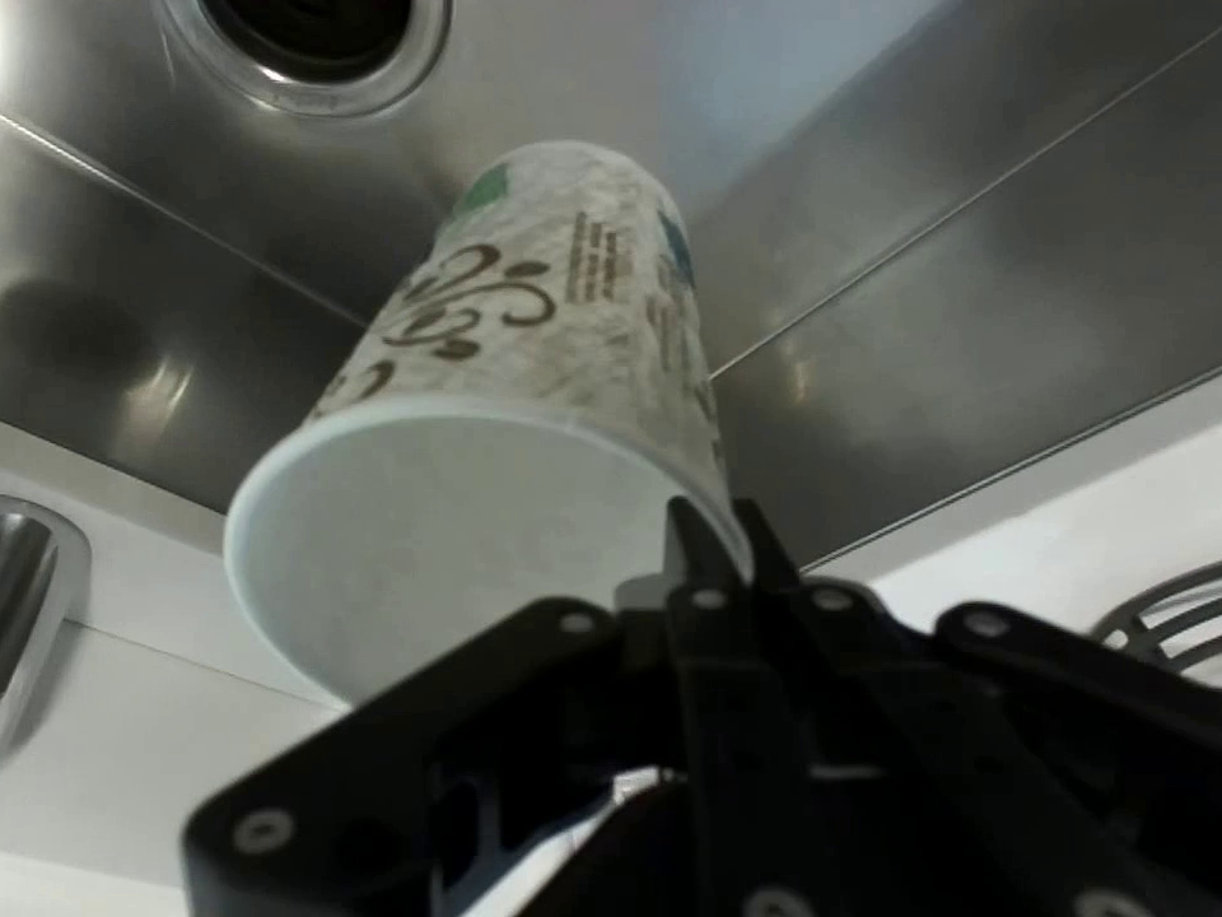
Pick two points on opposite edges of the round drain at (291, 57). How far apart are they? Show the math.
Physical size ≈ 10.1 cm
Edge pixels: (201, 57), (435, 57)
Size in pixels = 435 - 201 = 234 px
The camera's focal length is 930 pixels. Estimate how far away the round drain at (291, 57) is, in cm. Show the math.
Distance = focal length · physical size / size in pixels = 930 · 10.1 / 234 = 40.1 cm
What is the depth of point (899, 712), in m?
0.096
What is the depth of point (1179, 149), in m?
0.372
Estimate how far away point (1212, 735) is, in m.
0.099
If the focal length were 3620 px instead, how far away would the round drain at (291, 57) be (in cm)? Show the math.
Distance = focal length · physical size / size in pixels = 3620 · 10.1 / 234 = 156.2 cm
